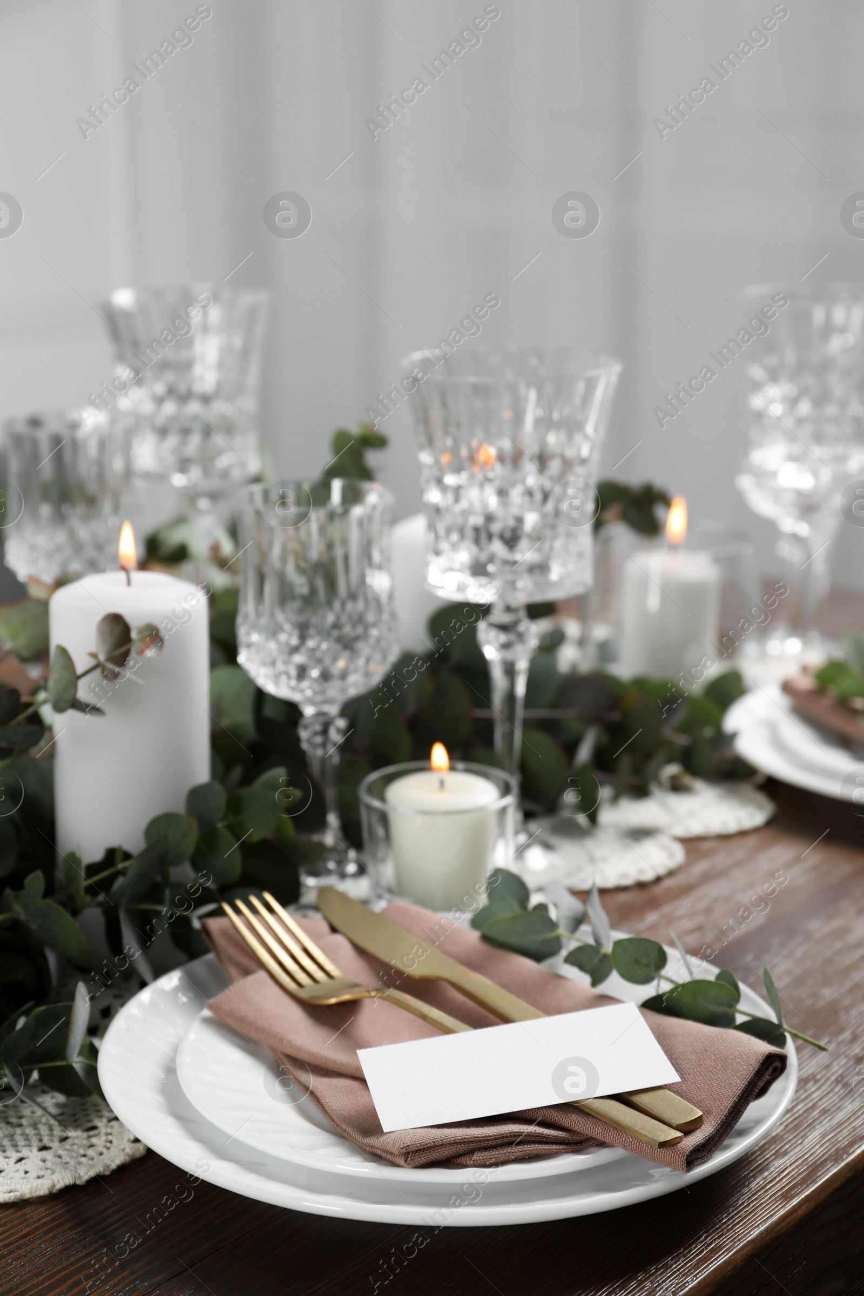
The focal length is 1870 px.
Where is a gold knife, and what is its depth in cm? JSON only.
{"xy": [504, 1006], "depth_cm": 72.1}
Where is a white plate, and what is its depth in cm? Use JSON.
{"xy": [348, 1193], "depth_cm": 64.5}
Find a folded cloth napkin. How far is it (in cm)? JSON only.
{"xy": [487, 1139], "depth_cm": 64.6}
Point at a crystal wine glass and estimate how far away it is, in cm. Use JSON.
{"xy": [508, 490], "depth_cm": 90.1}
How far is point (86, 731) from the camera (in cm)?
81.3
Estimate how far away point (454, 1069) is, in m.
0.677
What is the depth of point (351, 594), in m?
0.881
